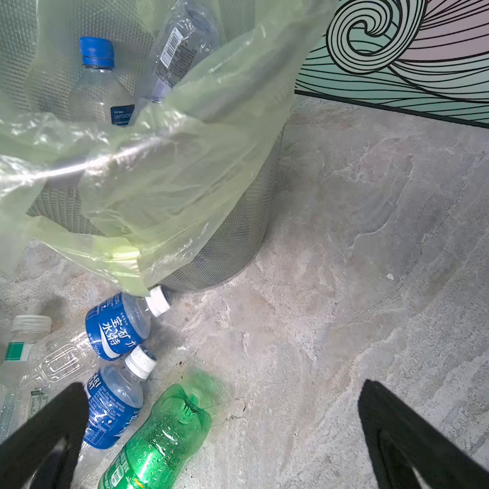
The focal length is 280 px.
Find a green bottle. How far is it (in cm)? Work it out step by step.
Location: (168, 439)
Opposite edges: (134, 434), (181, 468)
Size in pixels = √((181 − 134)² + (468 − 434)²) = 58 px
Actual size ≈ 5.4 cm
Depth = focal length × actual size / size in pixels = 280 × 5.4 / 58 = 26.1 cm
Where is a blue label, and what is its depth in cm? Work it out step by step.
Location: (114, 338)
Opposite edges: (89, 339), (129, 320)
Size in pixels = √((129 − 89)² + (339 − 320)²) = 44 px
Actual size ≈ 4.7 cm
Depth = focal length × actual size / size in pixels = 280 × 4.7 / 44 = 29.9 cm
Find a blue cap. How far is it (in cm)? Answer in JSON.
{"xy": [95, 46], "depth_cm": 25.9}
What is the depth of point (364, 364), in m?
0.313
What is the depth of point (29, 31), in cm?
22.6
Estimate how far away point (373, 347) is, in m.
0.318
